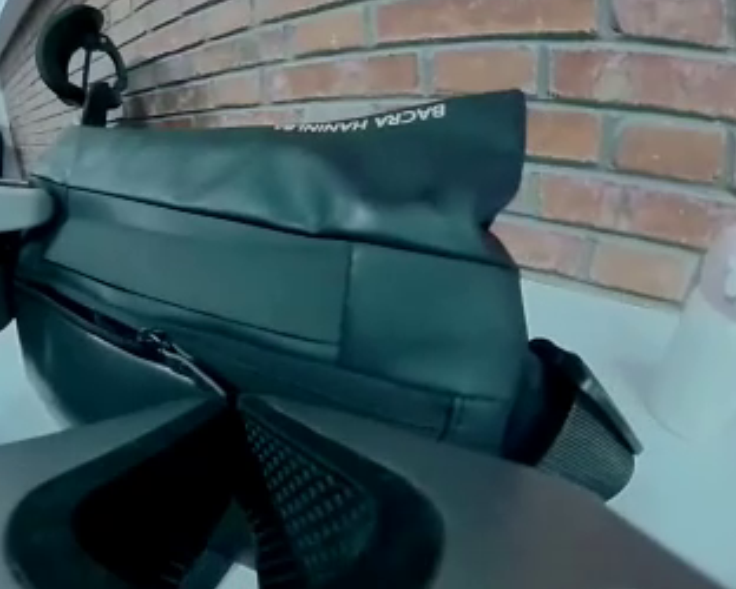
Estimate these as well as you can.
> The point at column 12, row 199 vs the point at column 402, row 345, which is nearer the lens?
the point at column 402, row 345
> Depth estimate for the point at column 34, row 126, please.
104.3 cm
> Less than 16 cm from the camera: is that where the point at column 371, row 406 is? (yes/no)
yes
